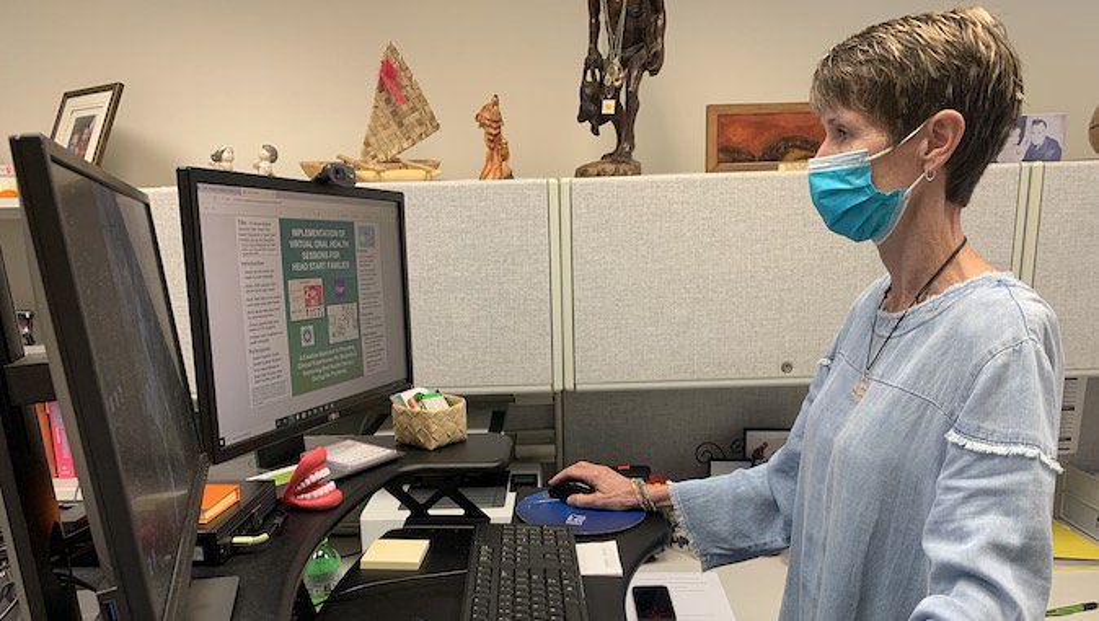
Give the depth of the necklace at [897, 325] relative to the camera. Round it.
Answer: 34 inches
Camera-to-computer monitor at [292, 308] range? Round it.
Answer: 34 inches
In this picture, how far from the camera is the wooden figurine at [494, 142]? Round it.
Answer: 54 inches
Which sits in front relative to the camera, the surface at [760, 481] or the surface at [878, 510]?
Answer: the surface at [878, 510]
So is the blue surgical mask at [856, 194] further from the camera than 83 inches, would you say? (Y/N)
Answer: N
